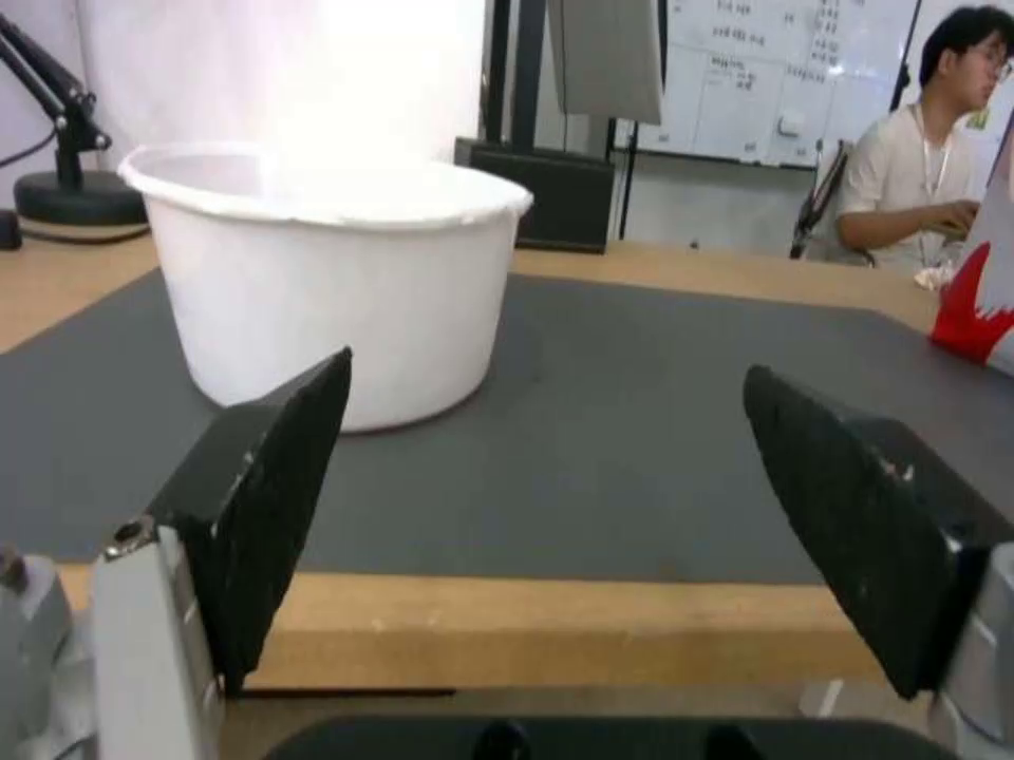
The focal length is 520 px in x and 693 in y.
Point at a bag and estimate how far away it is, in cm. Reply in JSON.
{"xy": [973, 328], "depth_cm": 50.2}
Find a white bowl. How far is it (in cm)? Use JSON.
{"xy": [294, 265], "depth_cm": 23.6}
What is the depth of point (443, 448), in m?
0.288
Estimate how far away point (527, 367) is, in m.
0.381
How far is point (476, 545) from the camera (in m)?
0.232
